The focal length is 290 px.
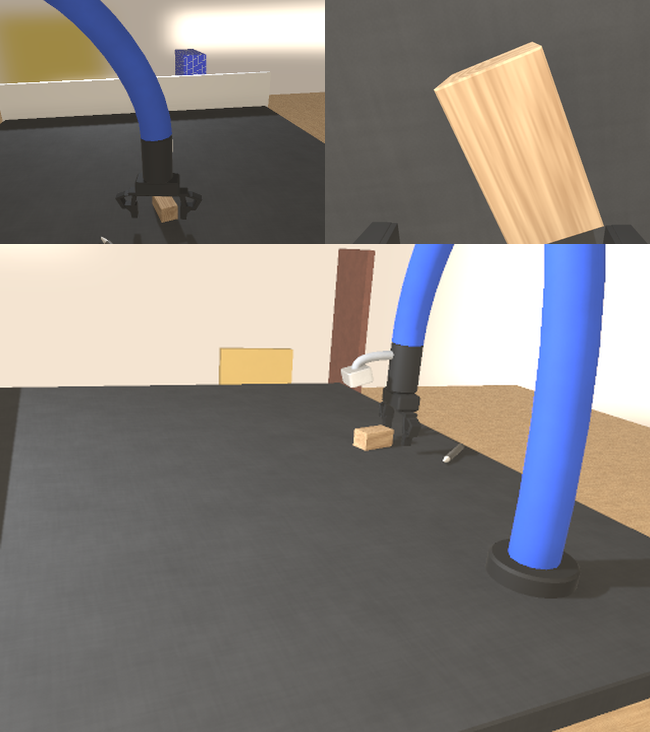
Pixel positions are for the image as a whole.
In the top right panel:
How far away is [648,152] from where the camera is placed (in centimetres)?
11.0

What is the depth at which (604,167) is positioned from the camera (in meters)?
0.113

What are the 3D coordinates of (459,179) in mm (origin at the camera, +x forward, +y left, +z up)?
(119, 12, -24)

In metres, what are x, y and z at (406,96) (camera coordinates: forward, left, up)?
(0.109, 0.031, 0.010)

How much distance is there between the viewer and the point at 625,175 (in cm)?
11.4

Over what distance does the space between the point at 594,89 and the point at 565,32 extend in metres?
0.023

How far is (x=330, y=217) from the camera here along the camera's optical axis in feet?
0.420

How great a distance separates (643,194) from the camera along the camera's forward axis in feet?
0.380

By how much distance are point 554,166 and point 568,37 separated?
0.046 m

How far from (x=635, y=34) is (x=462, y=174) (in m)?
0.083

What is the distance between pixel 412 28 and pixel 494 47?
2.9cm

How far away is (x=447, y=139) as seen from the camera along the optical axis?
11.3 cm

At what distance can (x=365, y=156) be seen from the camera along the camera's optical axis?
0.118 metres

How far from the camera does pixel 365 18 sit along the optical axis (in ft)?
0.333
